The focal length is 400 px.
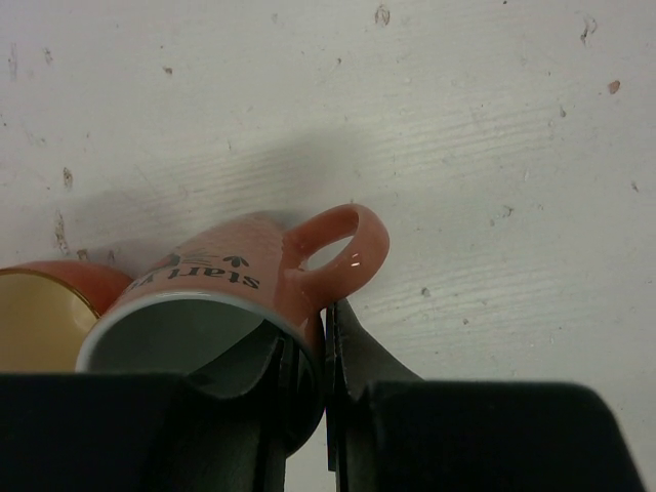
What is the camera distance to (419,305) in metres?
0.198

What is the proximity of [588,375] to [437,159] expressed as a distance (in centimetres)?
13.7

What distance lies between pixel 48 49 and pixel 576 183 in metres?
0.248

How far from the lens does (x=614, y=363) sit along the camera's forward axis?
0.203m

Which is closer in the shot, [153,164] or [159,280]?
[159,280]

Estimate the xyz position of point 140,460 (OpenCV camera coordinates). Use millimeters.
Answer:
(-17, 19, 35)

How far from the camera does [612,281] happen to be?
194 millimetres

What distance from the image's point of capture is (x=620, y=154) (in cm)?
18.2

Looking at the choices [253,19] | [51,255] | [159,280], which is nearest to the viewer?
[159,280]

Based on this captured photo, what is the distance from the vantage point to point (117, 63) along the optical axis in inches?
6.97

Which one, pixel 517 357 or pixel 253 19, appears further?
pixel 517 357

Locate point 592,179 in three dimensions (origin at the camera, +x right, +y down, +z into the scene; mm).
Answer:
(121, -32, 185)

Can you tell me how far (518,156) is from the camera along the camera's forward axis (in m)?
0.183

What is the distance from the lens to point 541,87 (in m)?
0.177

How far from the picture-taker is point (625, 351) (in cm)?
20.1

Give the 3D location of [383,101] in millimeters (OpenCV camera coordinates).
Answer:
(22, -66, 179)

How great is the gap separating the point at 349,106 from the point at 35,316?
0.152 m

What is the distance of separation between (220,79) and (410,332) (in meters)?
0.150

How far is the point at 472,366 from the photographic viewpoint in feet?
0.670

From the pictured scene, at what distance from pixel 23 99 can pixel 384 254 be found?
0.181 meters

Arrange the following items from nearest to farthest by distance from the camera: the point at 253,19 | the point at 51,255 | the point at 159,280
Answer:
the point at 159,280 < the point at 253,19 < the point at 51,255

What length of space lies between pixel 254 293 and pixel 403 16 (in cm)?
14.1

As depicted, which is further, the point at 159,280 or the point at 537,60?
the point at 537,60
